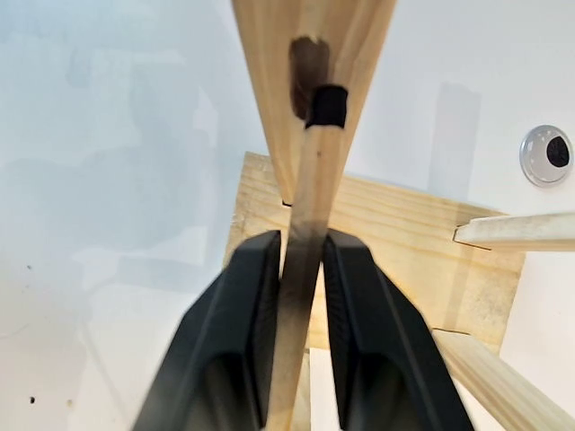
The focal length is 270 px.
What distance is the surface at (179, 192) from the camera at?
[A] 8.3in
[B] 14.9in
[A]
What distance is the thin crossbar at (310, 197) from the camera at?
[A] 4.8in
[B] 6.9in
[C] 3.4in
[C]
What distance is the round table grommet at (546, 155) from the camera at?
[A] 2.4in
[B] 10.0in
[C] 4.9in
[B]
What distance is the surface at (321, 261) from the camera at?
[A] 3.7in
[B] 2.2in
[A]
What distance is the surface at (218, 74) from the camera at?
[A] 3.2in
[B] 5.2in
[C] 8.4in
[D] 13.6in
[C]
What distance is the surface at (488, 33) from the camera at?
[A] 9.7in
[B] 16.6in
[A]
